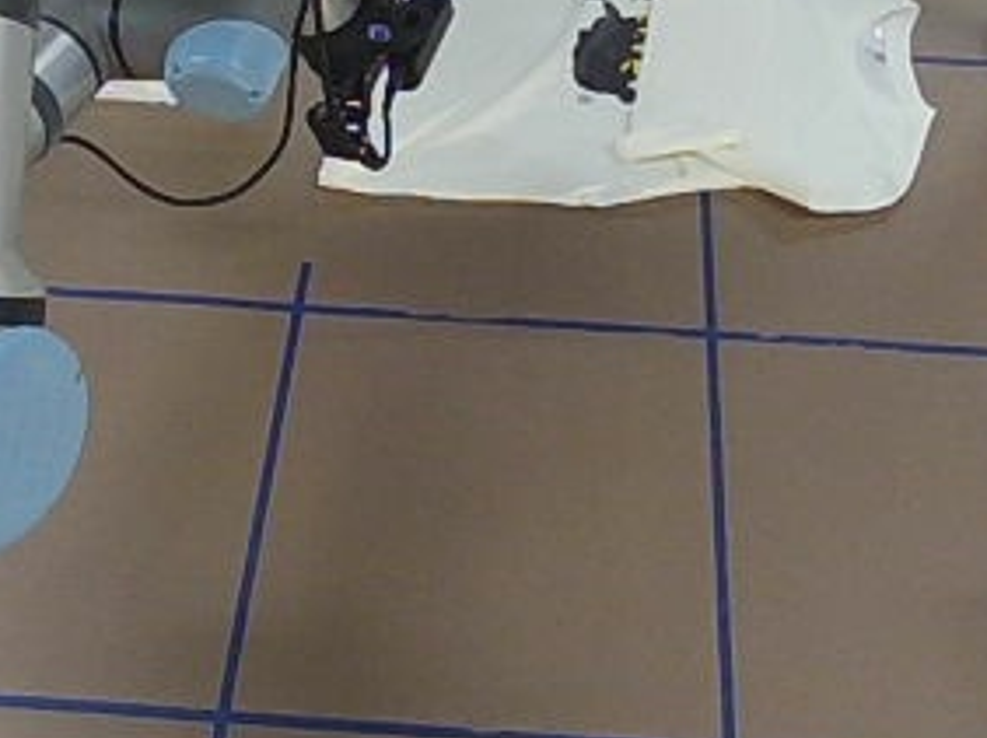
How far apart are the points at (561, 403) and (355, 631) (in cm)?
28.4
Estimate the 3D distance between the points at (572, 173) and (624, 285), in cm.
15.1
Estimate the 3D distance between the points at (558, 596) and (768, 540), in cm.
18.9
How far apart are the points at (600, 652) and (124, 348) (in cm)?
52.5
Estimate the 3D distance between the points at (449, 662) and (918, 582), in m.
0.400
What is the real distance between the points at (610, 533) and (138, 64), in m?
0.543
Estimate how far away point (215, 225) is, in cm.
130.7
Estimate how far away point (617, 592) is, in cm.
108.2
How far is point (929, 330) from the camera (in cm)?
123.9
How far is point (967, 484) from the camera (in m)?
1.143
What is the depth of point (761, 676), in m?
1.039
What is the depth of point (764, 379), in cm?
120.8
